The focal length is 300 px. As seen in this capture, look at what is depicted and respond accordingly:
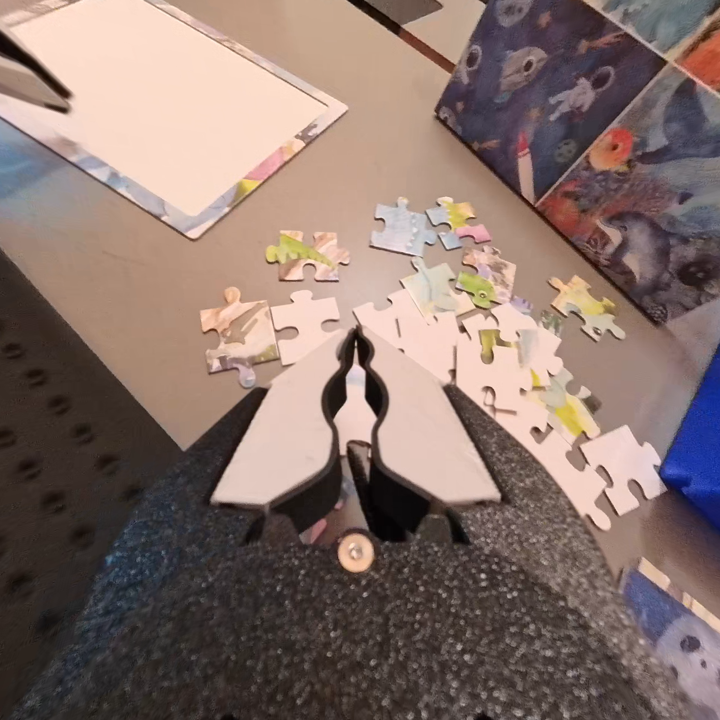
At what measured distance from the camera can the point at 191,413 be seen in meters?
0.185

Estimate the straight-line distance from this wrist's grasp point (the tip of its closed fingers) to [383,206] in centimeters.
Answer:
16.5

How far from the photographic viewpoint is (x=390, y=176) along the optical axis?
281 millimetres

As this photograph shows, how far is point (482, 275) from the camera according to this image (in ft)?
0.833

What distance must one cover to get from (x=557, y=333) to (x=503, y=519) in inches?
9.07

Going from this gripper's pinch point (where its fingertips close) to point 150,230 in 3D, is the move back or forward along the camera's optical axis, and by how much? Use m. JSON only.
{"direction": "forward", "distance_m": 0.073}

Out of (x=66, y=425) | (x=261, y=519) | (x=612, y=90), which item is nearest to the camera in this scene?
(x=261, y=519)

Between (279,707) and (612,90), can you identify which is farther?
(612,90)

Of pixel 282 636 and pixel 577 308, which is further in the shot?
pixel 577 308

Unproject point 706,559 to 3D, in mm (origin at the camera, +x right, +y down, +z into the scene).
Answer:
(224, 129, 195)

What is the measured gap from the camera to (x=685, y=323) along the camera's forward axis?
0.266 m

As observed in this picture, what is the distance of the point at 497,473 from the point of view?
0.069 metres

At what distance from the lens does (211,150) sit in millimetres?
261

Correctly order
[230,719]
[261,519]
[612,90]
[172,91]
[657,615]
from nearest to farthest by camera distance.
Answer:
[230,719], [261,519], [657,615], [612,90], [172,91]

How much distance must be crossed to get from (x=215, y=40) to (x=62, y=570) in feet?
1.514

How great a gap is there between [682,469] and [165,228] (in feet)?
1.303

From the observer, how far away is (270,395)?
0.092m

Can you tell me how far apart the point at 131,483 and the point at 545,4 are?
42.9cm

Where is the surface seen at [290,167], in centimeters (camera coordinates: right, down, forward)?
(-6.2, -17.1, 26.8)

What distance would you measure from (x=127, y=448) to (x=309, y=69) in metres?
0.393

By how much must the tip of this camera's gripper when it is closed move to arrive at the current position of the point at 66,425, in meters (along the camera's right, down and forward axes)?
(-0.150, 0.049, 0.003)

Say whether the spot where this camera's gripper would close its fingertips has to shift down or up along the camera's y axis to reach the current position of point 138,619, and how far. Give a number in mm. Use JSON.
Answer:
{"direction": "down", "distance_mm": 53}

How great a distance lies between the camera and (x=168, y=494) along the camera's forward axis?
0.065m

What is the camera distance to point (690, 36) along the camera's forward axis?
19.3 centimetres

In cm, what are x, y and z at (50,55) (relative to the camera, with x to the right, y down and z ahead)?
(-28.0, -27.5, 27.3)

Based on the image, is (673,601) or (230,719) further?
(673,601)

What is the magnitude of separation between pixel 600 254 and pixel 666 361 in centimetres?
10.4
